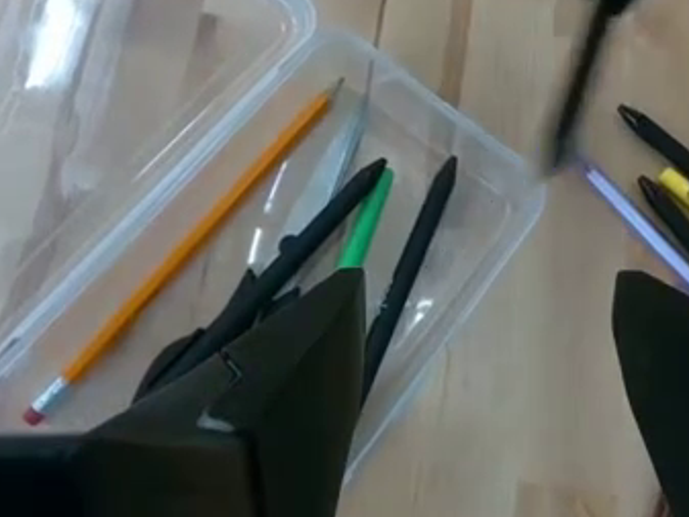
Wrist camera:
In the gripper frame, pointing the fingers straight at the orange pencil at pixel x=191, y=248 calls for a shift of 11.6 cm left and 7.1 cm down.
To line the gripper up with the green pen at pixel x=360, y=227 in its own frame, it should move 4.3 cm left and 6.6 cm down.
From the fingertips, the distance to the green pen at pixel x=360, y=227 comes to 19.5 cm.
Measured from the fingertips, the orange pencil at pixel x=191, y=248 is 21.5 cm away.
